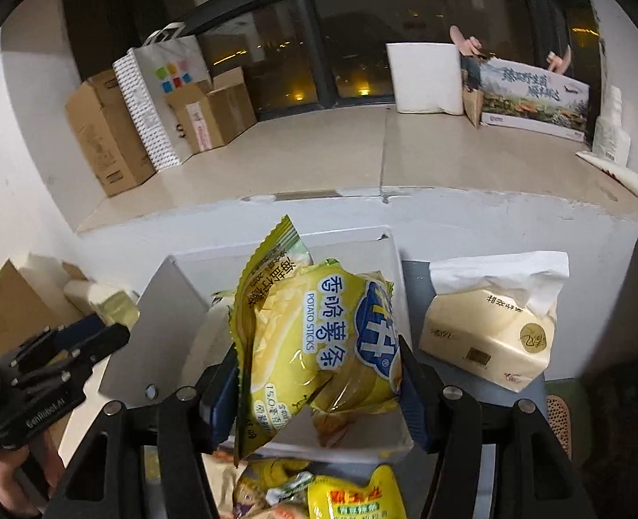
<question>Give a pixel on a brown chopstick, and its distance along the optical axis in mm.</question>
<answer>The camera can't see the brown chopstick from here.</answer>
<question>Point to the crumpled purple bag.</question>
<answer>I don't see a crumpled purple bag.</answer>
<question>Estimate the distance between the camera and the potato-stick bag. Measure in mm.</question>
<answer>Estimated at 83 millimetres.</answer>
